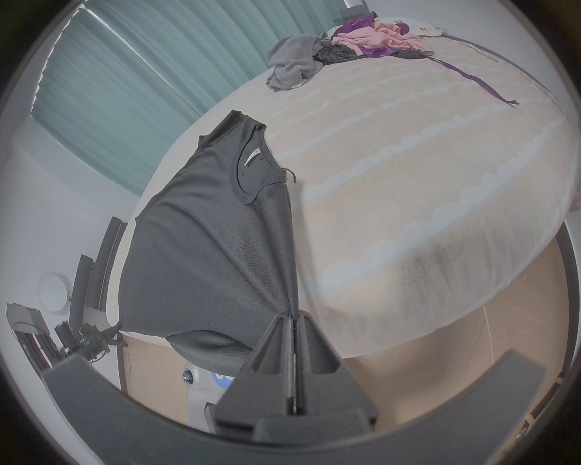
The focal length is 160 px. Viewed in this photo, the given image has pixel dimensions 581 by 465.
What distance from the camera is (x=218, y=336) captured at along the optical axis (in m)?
0.117

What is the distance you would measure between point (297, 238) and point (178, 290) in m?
0.163

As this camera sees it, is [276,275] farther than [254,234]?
No

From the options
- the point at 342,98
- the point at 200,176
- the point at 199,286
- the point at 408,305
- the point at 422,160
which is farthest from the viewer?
the point at 200,176

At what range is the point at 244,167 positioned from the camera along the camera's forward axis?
0.659 feet

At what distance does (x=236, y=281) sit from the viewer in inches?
5.12

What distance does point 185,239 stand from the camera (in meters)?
0.193

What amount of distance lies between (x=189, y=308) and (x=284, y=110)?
1.162 ft

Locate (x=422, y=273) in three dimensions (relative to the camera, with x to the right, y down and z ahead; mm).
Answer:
(84, 26, 79)

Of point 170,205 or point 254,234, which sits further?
point 170,205

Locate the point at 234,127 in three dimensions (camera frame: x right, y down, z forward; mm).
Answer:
(-131, -248, 318)

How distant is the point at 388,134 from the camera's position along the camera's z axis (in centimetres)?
13.0

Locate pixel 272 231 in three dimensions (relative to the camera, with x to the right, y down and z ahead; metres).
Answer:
(-0.014, -0.001, 0.129)

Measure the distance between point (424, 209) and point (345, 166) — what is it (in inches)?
3.17

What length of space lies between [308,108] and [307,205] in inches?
8.04

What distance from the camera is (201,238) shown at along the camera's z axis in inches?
6.95

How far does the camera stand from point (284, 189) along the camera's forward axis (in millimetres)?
145

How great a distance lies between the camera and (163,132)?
4.046 feet

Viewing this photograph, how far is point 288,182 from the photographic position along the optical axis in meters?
0.163

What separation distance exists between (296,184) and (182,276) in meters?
0.177

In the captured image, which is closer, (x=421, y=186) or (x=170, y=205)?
(x=421, y=186)

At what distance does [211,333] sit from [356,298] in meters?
0.131

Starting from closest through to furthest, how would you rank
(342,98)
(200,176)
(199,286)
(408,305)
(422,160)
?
(408,305)
(422,160)
(199,286)
(342,98)
(200,176)
